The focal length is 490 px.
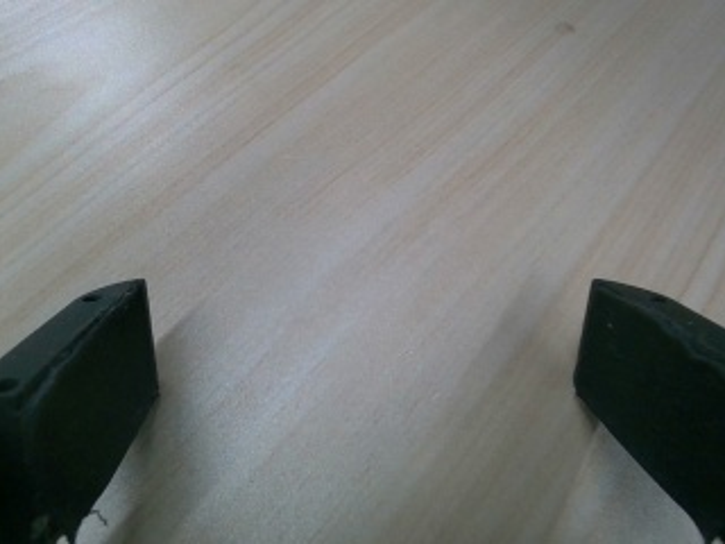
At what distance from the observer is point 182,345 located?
0.373 ft

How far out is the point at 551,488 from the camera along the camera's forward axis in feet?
0.340

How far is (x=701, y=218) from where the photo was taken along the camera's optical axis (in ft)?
0.465

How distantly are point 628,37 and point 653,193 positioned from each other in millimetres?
70

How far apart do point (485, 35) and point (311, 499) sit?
6.17 inches

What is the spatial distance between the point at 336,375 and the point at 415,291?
0.030m

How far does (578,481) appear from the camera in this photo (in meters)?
0.105

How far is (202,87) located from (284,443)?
11.1 cm

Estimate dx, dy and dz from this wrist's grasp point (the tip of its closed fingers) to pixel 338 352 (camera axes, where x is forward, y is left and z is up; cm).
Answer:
(0.2, 0.5, -1.1)

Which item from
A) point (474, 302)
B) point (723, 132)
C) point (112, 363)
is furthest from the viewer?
point (723, 132)

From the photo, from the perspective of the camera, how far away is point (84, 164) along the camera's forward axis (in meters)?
0.135

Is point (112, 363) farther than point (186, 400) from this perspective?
No

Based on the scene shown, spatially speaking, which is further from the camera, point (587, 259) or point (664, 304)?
point (587, 259)

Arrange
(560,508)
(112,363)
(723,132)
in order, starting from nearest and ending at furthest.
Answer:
(112,363) → (560,508) → (723,132)

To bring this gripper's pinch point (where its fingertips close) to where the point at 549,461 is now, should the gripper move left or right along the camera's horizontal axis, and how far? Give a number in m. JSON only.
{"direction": "right", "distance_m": 0.040}

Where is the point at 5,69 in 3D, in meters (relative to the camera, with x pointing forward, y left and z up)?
(0.149, 0.116, 0.066)

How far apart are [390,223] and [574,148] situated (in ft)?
0.205

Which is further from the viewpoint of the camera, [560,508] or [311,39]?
[311,39]

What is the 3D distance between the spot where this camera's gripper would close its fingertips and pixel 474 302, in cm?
3.0

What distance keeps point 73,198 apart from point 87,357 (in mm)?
82

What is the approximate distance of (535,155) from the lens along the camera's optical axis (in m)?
0.150

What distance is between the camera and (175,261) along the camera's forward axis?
0.406 feet

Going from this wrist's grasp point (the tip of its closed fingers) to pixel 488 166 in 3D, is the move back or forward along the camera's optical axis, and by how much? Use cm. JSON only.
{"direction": "forward", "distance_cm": 3.2}

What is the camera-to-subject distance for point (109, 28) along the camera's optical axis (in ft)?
0.528

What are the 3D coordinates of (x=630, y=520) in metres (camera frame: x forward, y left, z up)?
(0.102, -0.053, -0.049)

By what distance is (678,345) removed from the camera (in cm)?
7.4

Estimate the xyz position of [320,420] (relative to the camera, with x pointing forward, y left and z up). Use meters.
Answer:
(0.108, 0.009, -0.033)
